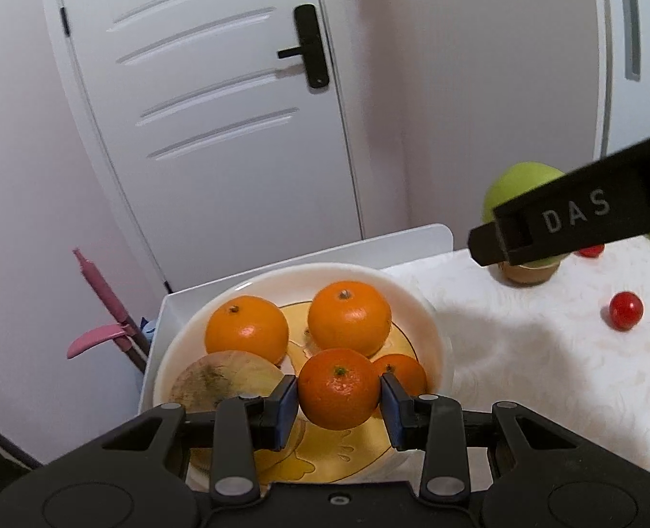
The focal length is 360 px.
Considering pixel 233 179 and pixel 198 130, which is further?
pixel 233 179

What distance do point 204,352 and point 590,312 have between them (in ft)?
1.016

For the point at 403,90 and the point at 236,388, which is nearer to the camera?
the point at 236,388

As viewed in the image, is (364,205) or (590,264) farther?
(364,205)

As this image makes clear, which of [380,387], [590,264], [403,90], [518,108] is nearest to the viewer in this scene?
[380,387]

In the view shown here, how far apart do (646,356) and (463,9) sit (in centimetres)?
67.0

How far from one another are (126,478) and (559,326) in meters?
0.284

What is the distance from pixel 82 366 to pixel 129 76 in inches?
31.94

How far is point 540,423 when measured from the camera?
0.249ft

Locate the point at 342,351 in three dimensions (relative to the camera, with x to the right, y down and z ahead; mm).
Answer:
(7, 34, 139)

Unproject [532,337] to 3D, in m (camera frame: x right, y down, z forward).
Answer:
(0.153, 0.051, 0.230)

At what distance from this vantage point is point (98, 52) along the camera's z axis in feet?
2.536

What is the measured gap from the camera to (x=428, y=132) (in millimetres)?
919

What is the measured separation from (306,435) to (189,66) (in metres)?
1.039

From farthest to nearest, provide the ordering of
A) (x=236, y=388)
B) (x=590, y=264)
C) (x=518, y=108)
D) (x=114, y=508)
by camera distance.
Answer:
(x=518, y=108), (x=590, y=264), (x=236, y=388), (x=114, y=508)

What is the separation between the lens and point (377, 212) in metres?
1.259

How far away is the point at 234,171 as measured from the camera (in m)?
1.083

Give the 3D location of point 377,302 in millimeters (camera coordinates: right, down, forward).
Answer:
(34, 25, 233)

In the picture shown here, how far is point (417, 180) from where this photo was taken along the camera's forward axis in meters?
1.123

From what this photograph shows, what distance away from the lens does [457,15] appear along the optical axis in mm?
563

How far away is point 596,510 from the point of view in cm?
3.8

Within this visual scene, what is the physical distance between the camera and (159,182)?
3.435 feet

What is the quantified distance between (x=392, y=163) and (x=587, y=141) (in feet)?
2.669
